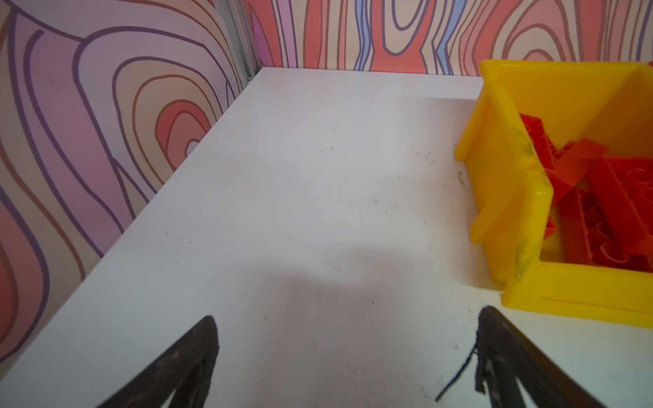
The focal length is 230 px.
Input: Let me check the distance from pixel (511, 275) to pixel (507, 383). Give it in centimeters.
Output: approx 8.0 centimeters
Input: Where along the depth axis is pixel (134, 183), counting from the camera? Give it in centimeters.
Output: Close to 28.4 centimeters.
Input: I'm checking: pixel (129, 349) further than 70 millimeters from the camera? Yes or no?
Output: Yes
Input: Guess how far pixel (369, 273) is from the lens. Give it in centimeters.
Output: 17.7 centimeters.
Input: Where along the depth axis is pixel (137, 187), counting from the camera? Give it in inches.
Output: 11.3 inches from the camera.
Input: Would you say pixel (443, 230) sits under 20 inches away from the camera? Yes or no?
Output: Yes
